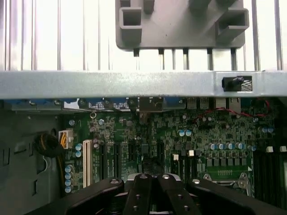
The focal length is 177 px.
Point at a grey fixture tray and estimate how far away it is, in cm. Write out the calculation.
Pixel: (179, 27)
Opposite edges: (116, 25), (249, 25)
Size in pixels = 249 - 116 = 133 px
Actual size ~ 19.5 cm
Distance from the camera = focal length * actual size / size in pixels = 177 * 19.5 / 133 = 26.0 cm
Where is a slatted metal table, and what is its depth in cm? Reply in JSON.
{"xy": [59, 36], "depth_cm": 27.6}
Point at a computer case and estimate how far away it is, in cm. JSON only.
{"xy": [112, 84], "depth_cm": 10.5}
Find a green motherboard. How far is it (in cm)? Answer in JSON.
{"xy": [179, 148], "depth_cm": 25.2}
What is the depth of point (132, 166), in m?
0.251
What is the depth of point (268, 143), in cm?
25.9
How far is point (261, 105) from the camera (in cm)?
26.5
